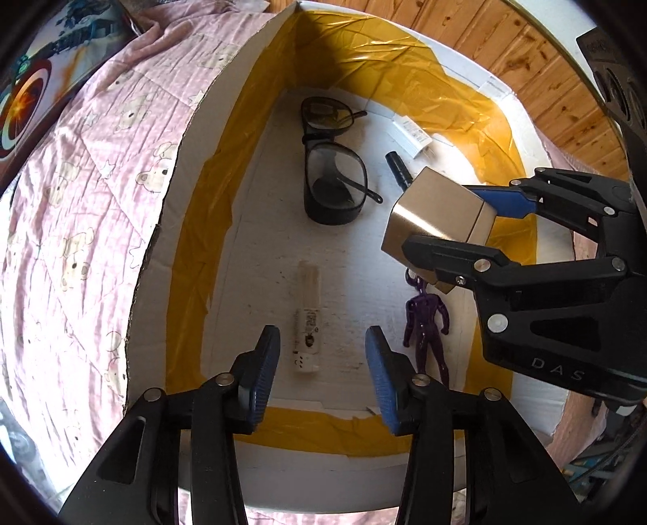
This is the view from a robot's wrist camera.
What's the depth to the point at (510, 393)?
A. 12.7cm
B. 6.1cm
-> A
What's the depth to the point at (418, 163)?
A. 51.5cm
B. 112.2cm
C. 23.7cm
-> C
What's the depth to the point at (230, 88)?
A. 5.0cm
B. 2.5cm
C. 9.7cm
D. 1.3cm
-> C
